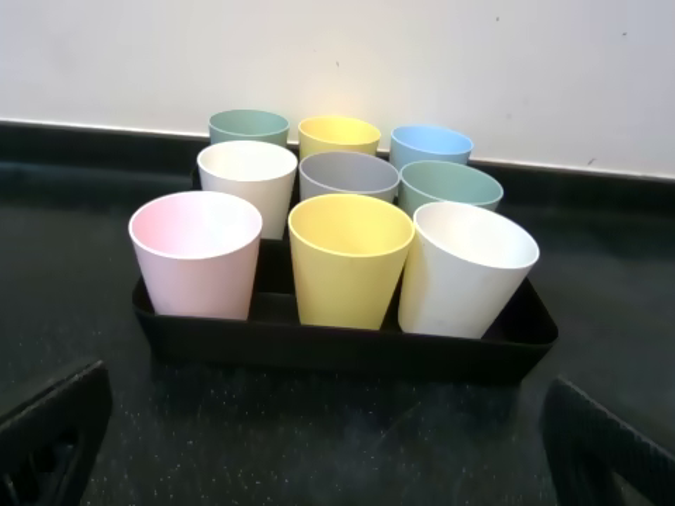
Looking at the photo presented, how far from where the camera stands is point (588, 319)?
376 mm

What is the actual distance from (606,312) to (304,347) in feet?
0.861

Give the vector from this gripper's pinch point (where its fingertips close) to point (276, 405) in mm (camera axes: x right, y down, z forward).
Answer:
(-29, 55, 172)

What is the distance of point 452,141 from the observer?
46.8 cm

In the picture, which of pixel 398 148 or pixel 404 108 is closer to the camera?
pixel 398 148

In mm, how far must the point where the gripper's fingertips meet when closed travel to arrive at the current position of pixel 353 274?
167

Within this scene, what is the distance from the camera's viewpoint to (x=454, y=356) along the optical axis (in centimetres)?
28.5

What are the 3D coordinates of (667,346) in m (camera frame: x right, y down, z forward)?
(0.246, 0.070, 0.358)

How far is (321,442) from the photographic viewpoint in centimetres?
25.2

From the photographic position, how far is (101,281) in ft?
1.136

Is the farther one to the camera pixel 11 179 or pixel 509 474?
pixel 11 179

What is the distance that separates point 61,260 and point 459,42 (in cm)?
41.1

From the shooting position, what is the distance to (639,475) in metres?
0.064

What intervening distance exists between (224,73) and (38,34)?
0.201 meters

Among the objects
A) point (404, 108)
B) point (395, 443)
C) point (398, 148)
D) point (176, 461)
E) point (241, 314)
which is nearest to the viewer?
point (176, 461)

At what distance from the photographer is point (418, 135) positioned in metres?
0.473

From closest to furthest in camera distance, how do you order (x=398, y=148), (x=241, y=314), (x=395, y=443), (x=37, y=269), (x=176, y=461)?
(x=176, y=461), (x=395, y=443), (x=241, y=314), (x=37, y=269), (x=398, y=148)

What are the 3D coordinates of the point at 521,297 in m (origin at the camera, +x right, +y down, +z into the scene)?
(0.130, 0.032, 0.335)

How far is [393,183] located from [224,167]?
140 mm

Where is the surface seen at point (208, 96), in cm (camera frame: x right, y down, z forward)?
(-14.0, -17.0, 48.3)

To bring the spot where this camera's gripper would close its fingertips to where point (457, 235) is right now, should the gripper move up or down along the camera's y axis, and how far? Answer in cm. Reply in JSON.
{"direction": "up", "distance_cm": 4.8}

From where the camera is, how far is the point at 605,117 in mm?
482

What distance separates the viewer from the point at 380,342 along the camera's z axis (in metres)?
0.277

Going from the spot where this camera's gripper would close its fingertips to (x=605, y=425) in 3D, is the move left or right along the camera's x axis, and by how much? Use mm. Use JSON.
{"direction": "right", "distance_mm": 49}

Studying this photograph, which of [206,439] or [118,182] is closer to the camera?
[206,439]

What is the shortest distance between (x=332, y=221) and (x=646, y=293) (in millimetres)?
300

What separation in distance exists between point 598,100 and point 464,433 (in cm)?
37.7
